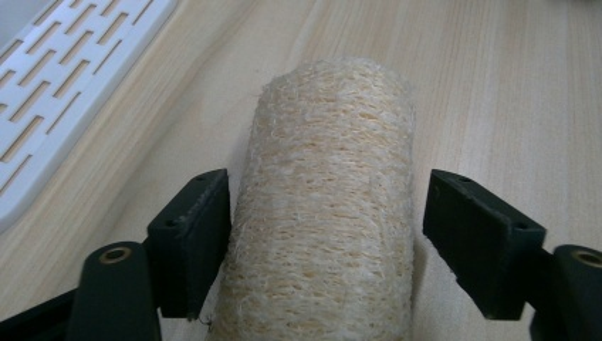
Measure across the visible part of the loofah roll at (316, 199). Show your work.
Actual size ≈ 4.1 cm
Edges: (239, 199), (411, 199)
Size in the image = 411 - 239 = 172 px
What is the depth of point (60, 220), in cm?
11.1
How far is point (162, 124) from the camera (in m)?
0.128
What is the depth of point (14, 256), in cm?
10.5
